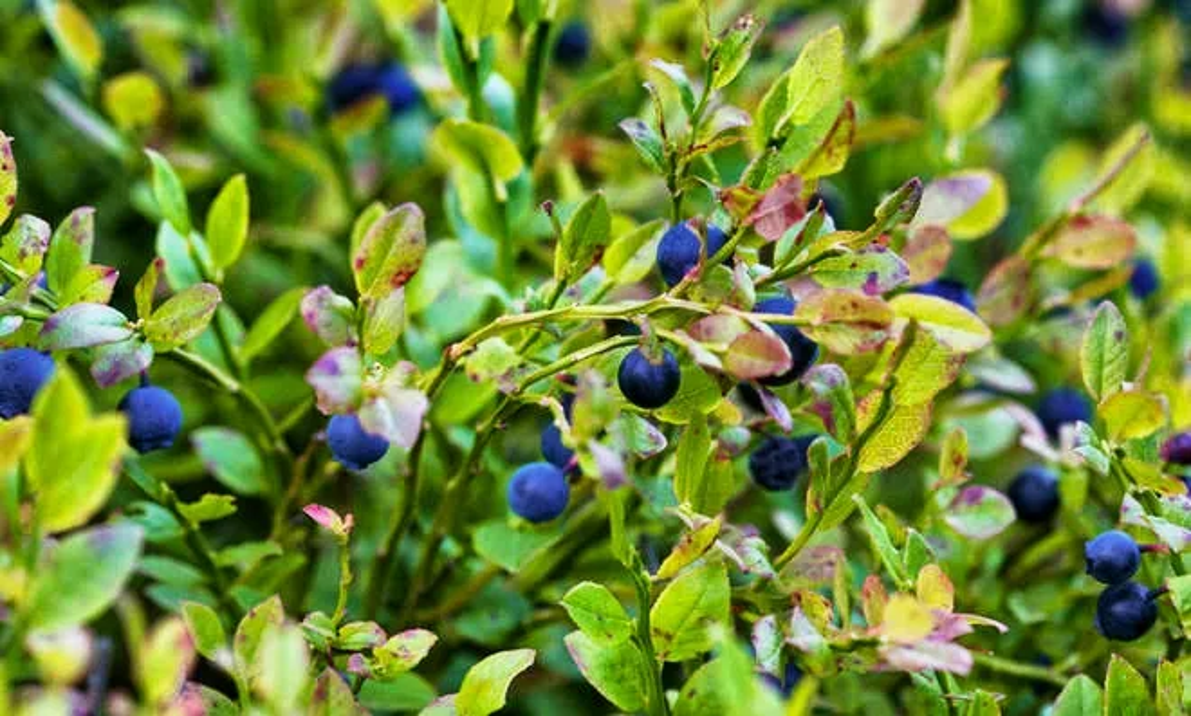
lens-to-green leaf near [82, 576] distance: 0.21 metres.
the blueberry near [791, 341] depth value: 0.25 metres.
